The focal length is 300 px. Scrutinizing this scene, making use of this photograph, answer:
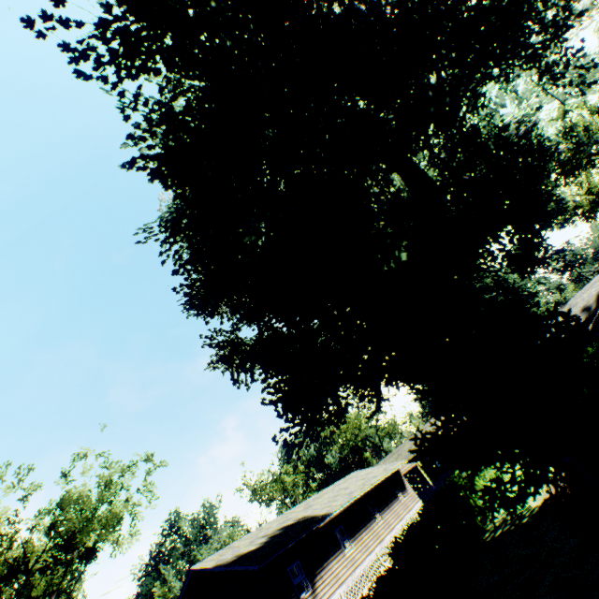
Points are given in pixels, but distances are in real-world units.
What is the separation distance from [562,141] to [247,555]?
32.2m

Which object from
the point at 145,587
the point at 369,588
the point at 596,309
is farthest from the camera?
the point at 145,587

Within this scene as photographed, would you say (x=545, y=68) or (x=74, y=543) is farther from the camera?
(x=74, y=543)

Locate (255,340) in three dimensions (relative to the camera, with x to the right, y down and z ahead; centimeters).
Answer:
(-340, 318, 2338)

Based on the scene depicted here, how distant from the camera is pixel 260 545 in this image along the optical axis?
19016 millimetres

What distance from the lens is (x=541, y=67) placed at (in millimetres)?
12734

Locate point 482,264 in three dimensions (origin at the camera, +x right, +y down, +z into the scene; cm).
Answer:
(1221, -234, 1998)

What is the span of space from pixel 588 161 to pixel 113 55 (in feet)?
130

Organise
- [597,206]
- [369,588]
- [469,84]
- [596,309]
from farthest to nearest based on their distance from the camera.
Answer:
1. [597,206]
2. [596,309]
3. [469,84]
4. [369,588]

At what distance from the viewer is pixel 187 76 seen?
11.0 meters

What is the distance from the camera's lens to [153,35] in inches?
368

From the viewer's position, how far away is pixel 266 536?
67.2 ft

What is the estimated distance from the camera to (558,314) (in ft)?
39.9

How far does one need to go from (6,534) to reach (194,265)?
835 inches

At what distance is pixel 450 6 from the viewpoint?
34.1ft

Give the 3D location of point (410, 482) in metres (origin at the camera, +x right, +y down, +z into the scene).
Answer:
(14.34, 23.65, 38.72)

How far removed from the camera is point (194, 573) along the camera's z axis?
19594 millimetres

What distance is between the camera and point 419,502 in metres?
29.5

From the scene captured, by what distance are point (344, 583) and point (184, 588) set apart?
10.3 meters

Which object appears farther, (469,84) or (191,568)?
(191,568)

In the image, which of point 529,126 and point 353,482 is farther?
point 353,482

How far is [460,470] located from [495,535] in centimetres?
465

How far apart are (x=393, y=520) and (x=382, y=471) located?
451 cm
